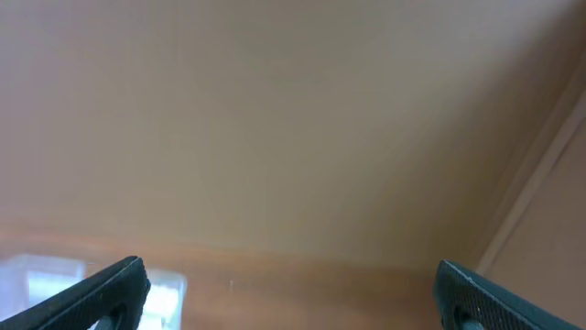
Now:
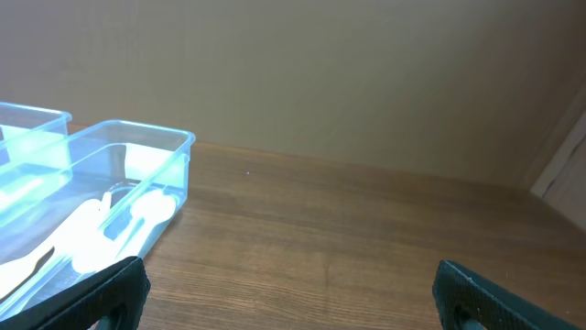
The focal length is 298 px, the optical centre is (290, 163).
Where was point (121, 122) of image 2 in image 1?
hidden
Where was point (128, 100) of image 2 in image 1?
[125, 216]
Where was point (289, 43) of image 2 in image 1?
[262, 174]
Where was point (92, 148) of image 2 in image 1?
hidden
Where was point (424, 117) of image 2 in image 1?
[377, 224]
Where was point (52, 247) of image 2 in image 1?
out of view
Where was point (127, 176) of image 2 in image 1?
hidden
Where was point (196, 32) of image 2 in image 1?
[183, 167]
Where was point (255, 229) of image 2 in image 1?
out of view
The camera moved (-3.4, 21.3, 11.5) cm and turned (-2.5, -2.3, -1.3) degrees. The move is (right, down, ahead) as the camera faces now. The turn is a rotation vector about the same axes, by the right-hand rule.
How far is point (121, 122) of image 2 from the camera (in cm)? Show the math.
Match in image 1: hidden, so can't triangulate
Depth by eye ≈ 40.9 cm
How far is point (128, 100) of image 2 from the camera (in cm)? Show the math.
Match in image 1: (125, 216)
Lens distortion: small
With the camera's turn undone = (125, 216) rotated by (2.5, 2.3, 1.3) degrees = (140, 198)
Disparity in y = 198 − 100 = 98 px
Pixels from centre = 198 − 163 = 35 px
Depth = (focal length × move down − pixels from centre × move ahead) ÷ disparity = (298 × 21.3 − 35 × 11.5) ÷ 98 = (6347.4 − 402.5) ÷ 98 = 5944.9 ÷ 98 = 60.7 cm
